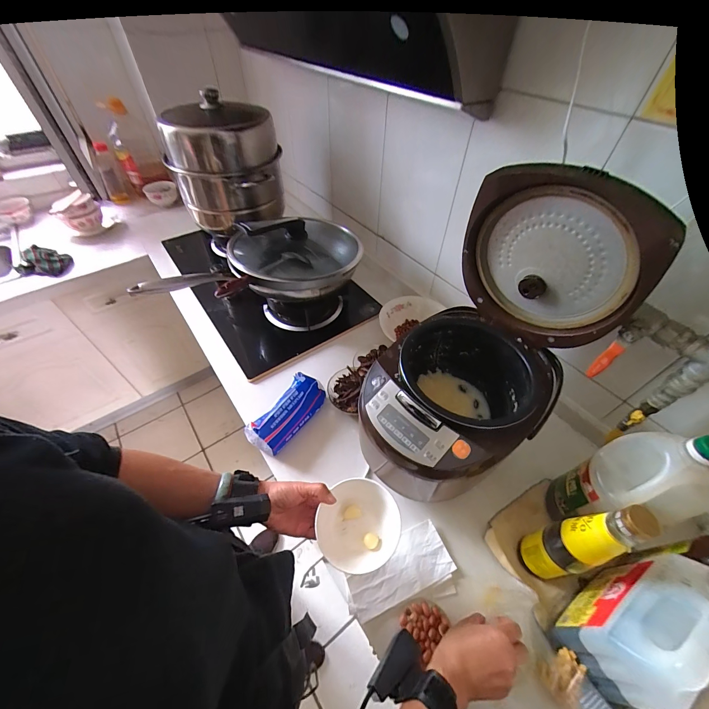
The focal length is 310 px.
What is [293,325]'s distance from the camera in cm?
86.3

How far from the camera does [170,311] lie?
1.271 meters

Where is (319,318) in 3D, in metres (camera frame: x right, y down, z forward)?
(-0.098, -0.102, 0.885)

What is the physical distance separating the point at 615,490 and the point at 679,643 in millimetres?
168

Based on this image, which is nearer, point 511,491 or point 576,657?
point 576,657

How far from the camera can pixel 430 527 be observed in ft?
1.816

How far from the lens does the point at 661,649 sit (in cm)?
32.1

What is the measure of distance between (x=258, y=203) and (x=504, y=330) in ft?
2.454

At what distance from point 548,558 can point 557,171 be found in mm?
538

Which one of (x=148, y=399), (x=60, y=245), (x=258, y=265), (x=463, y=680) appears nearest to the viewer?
(x=463, y=680)

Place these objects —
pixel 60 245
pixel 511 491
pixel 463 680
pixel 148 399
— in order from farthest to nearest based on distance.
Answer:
pixel 148 399 > pixel 60 245 > pixel 511 491 > pixel 463 680

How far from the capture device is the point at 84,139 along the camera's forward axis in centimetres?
120.6

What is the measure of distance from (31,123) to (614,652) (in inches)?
81.49

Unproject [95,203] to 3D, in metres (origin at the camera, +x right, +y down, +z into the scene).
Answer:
(-0.927, -0.541, 1.123)

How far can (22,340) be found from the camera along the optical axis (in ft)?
3.496

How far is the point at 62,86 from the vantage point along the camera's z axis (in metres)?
1.099

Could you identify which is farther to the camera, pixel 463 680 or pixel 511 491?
pixel 511 491

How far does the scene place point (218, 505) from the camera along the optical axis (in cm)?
38.3

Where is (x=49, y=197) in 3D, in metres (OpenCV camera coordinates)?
(-1.182, -0.610, 1.217)

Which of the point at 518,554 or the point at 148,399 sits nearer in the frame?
the point at 518,554

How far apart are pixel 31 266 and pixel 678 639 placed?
162.7cm

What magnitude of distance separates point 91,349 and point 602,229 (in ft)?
5.190

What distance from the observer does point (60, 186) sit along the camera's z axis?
4.128 ft
